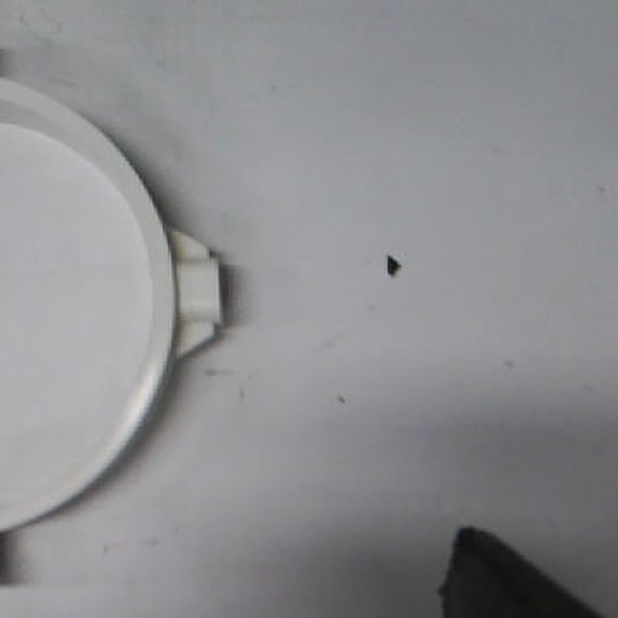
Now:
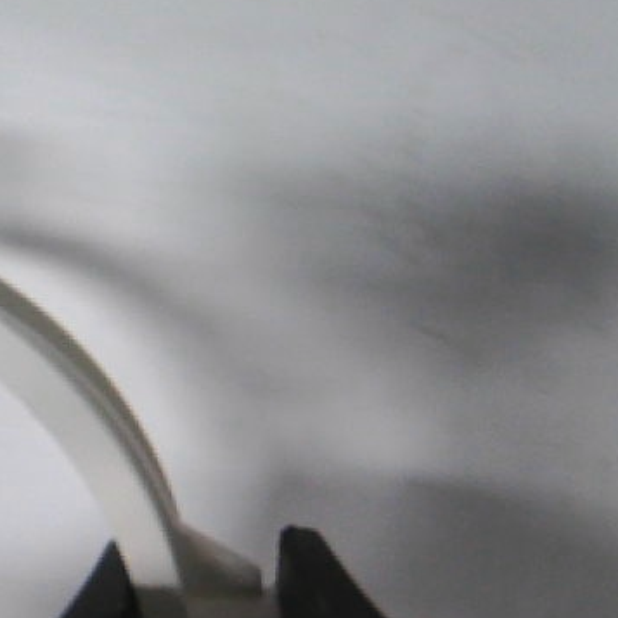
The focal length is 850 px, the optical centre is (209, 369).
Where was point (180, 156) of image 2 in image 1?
out of view
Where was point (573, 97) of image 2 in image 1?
out of view
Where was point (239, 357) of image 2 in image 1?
out of view
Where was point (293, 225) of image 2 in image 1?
out of view
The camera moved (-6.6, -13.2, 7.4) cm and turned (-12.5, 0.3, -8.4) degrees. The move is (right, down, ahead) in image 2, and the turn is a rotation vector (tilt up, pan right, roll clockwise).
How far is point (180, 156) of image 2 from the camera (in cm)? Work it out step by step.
In image 1: out of view, so can't triangulate
Depth by eye ≈ 15.1 cm
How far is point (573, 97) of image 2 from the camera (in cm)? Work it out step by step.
In image 1: out of view, so can't triangulate
Depth by eye ≈ 14.7 cm
